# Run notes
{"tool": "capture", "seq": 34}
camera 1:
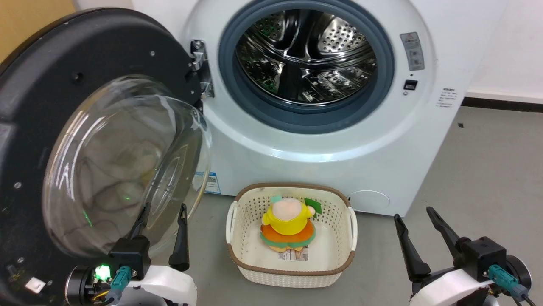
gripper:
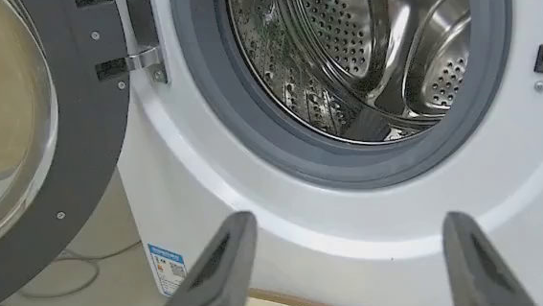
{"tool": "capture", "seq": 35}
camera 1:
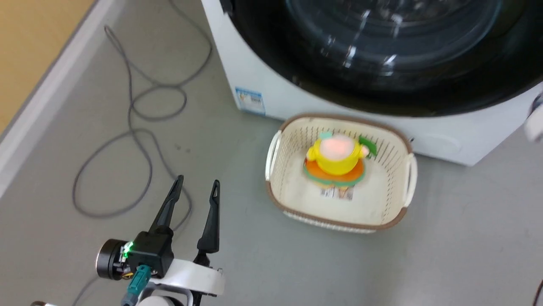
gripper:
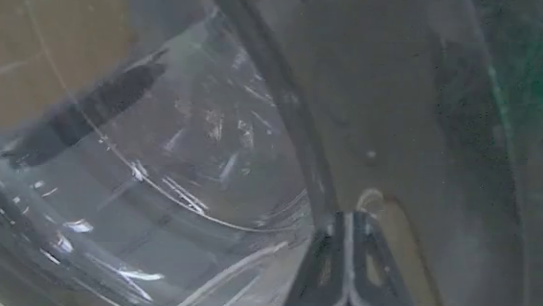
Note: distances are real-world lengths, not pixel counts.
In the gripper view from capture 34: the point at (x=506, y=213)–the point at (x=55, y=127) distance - 41.4 centimeters
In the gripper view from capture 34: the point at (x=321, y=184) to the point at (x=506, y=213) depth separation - 12.3 centimeters
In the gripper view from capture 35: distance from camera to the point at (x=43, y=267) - 39.2 centimeters
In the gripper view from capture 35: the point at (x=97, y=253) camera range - 39.0 centimeters
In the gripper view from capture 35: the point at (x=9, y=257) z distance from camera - 39.2 centimeters
